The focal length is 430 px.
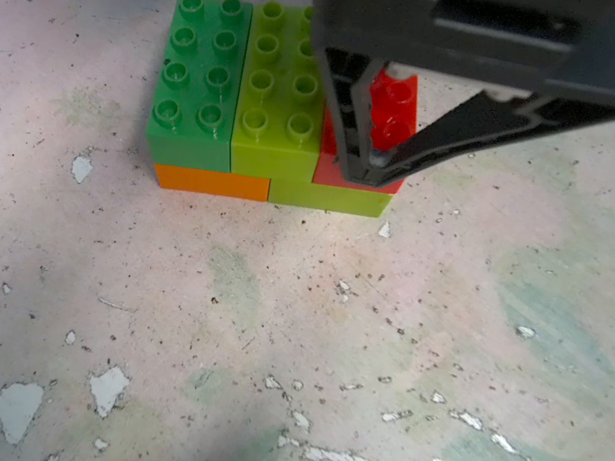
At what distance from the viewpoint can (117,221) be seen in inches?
6.80

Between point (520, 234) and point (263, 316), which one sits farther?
point (520, 234)

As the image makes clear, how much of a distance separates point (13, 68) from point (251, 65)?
12.9 centimetres

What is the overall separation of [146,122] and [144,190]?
33 millimetres

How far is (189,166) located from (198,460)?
0.102m

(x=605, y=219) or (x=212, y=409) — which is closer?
(x=212, y=409)

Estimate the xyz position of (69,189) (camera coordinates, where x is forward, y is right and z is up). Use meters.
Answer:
(0.175, -0.106, 0.017)

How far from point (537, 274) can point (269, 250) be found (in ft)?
0.344

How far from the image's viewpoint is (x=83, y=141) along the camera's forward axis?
0.184m

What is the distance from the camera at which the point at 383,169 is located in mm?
153

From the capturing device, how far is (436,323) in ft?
0.584

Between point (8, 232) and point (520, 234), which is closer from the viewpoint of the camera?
point (8, 232)

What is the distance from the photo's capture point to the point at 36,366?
0.485 feet

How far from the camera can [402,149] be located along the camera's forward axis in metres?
0.151

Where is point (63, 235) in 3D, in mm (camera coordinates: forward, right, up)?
(167, -104, -2)

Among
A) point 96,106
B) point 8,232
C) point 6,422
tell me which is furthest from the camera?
point 96,106

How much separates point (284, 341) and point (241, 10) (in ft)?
0.394

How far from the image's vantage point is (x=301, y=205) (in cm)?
18.7

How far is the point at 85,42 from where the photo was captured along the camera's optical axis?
0.203 metres

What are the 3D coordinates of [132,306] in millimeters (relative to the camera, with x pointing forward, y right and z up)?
(161, -71, -29)

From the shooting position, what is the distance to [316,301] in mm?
174

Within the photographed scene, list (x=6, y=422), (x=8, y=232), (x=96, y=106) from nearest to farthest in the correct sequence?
1. (x=6, y=422)
2. (x=8, y=232)
3. (x=96, y=106)

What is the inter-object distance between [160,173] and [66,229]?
4.7cm
